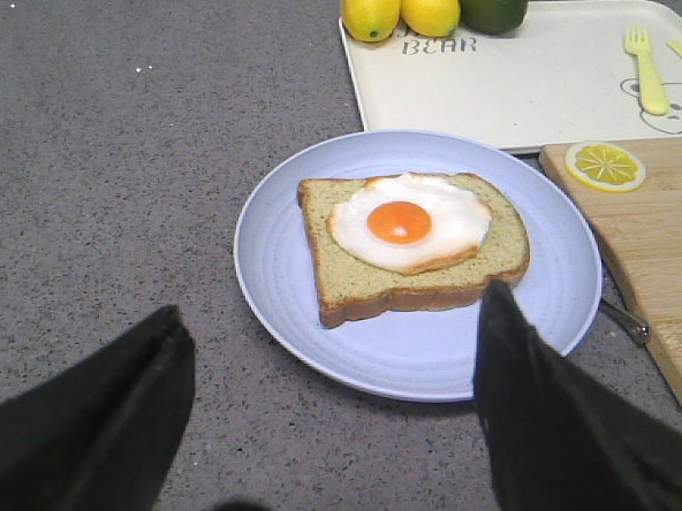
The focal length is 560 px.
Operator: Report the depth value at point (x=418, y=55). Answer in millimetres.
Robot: approx. 569 mm
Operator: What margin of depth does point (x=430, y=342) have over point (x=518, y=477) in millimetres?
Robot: approx. 243 mm
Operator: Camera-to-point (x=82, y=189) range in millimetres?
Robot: approx. 428 mm
